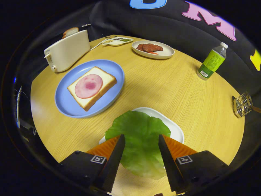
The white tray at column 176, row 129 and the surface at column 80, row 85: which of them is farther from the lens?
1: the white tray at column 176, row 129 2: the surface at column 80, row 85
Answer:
2: the surface at column 80, row 85
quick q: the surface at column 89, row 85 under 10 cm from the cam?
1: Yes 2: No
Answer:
2: No
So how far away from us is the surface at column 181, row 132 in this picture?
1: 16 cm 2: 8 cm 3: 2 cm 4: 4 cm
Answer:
1: 16 cm
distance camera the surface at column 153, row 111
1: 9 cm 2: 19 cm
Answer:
2: 19 cm
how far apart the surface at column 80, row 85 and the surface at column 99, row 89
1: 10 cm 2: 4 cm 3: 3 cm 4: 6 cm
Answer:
4: 6 cm
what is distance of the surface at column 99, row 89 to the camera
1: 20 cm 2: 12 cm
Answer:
1: 20 cm
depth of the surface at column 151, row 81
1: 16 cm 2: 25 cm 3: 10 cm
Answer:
2: 25 cm
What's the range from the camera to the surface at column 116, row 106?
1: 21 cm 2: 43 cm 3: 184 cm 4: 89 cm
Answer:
1: 21 cm
